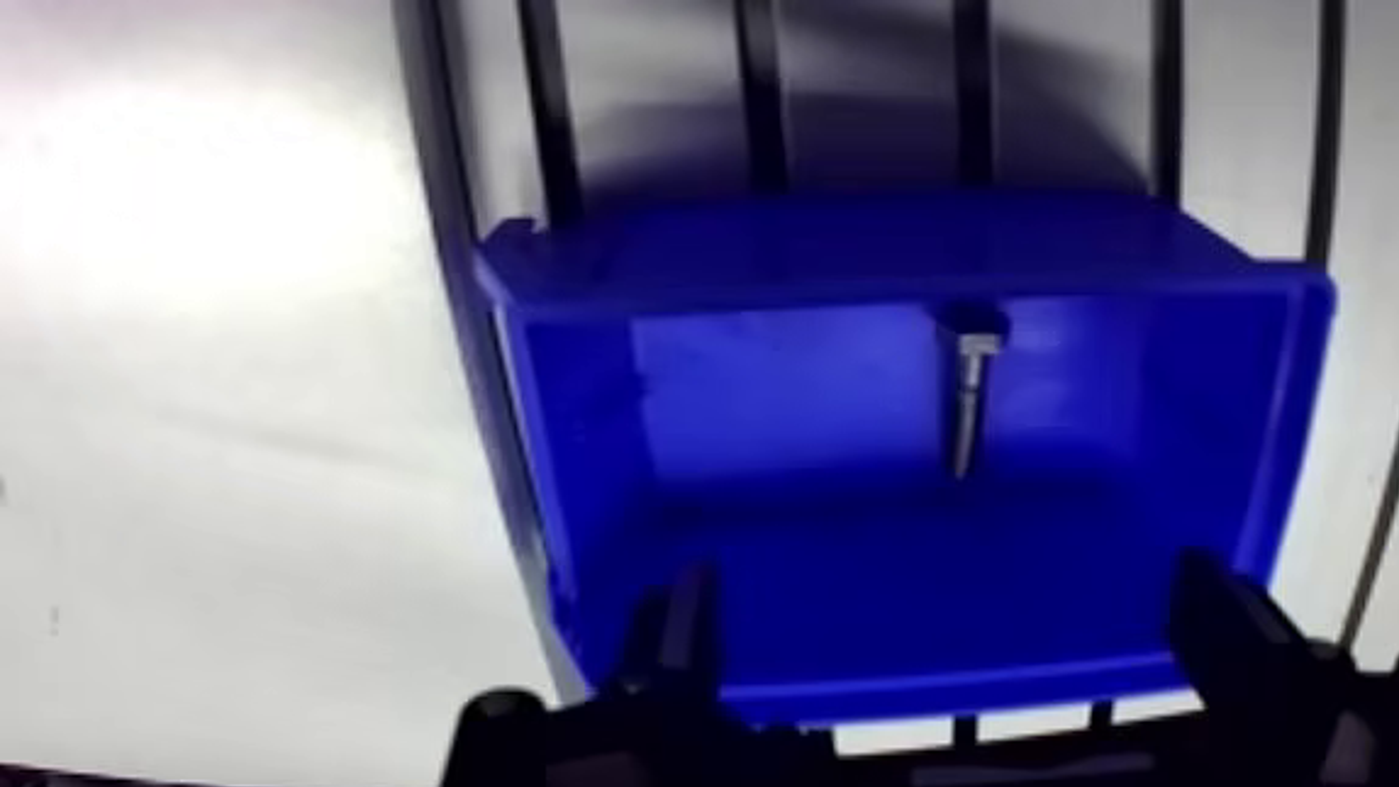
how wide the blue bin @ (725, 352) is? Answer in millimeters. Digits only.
117
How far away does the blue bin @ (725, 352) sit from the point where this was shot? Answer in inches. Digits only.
9.3
